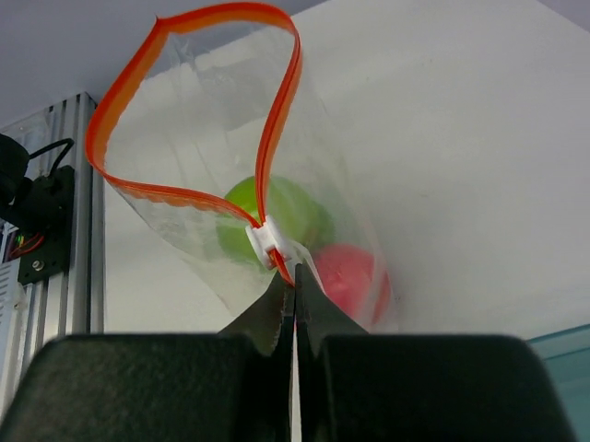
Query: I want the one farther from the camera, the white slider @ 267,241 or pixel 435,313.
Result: pixel 435,313
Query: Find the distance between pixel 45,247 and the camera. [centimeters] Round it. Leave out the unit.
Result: 49
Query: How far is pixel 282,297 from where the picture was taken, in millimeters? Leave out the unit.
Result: 104
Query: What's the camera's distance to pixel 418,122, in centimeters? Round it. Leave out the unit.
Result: 46
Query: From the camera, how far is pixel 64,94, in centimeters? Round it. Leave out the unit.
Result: 69
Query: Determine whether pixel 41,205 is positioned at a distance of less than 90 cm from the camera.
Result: yes
